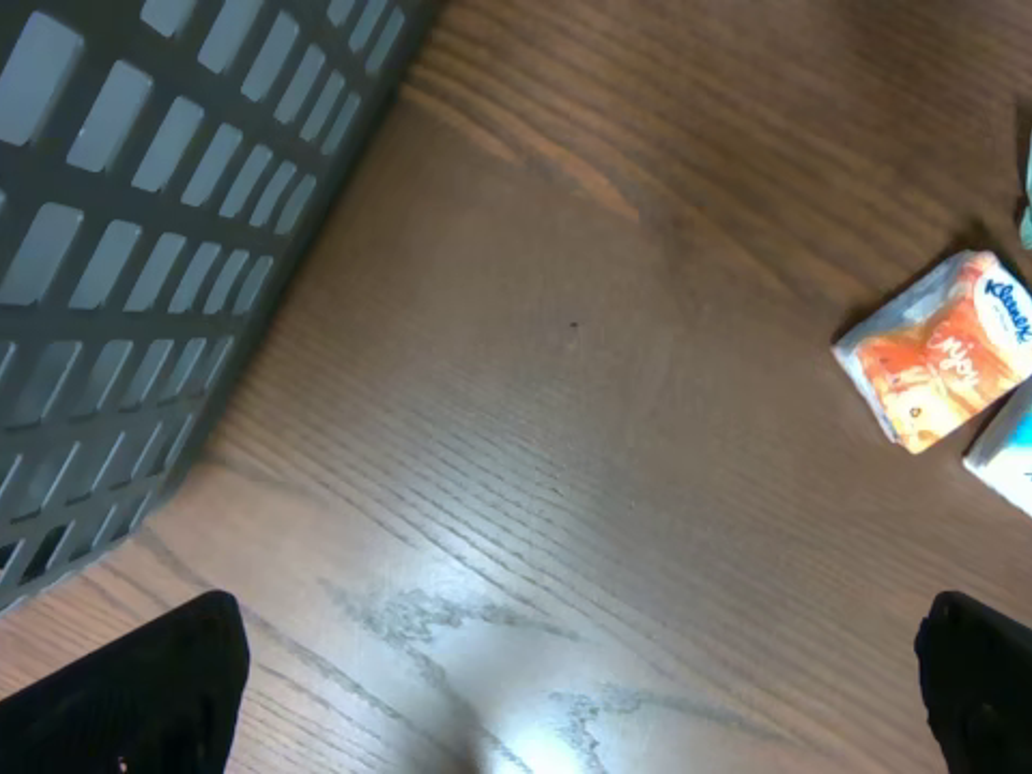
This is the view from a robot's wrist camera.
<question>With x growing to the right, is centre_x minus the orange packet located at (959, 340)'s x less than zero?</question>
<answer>Yes.</answer>
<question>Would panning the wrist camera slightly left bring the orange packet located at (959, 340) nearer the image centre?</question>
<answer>No.</answer>
